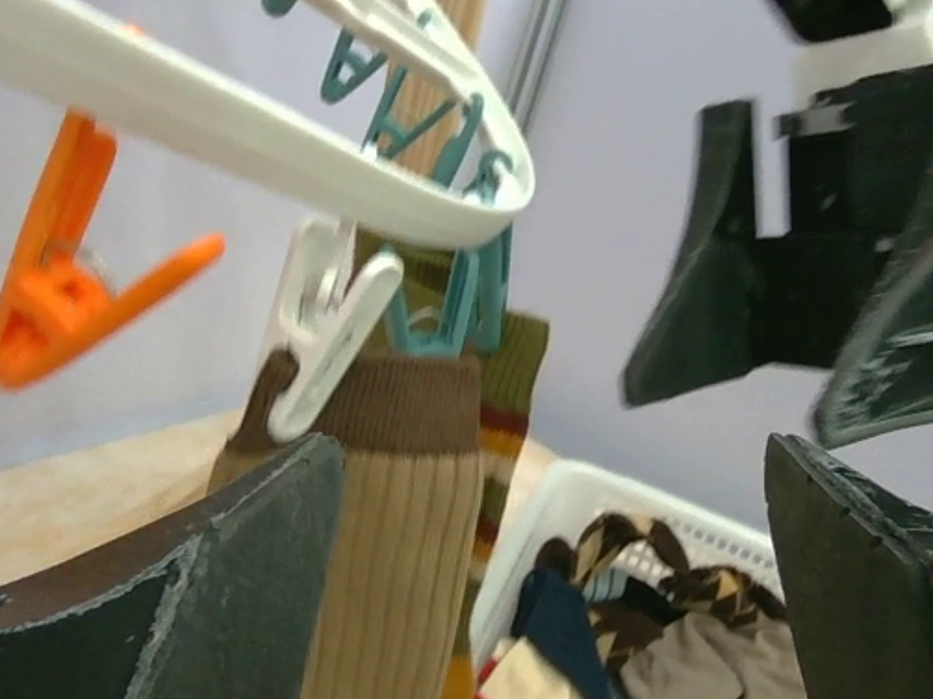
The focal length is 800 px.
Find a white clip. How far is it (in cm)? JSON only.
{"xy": [327, 310], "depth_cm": 19.6}
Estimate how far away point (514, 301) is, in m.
1.01
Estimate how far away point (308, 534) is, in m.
0.13
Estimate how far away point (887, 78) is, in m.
0.25
